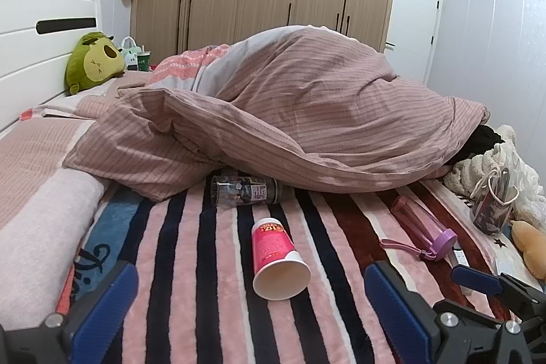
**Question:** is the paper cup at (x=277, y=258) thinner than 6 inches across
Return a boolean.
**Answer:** True

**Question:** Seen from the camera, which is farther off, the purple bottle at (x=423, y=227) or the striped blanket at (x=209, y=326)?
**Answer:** The purple bottle

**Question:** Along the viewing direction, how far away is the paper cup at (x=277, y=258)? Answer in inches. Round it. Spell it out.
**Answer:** Fourteen inches

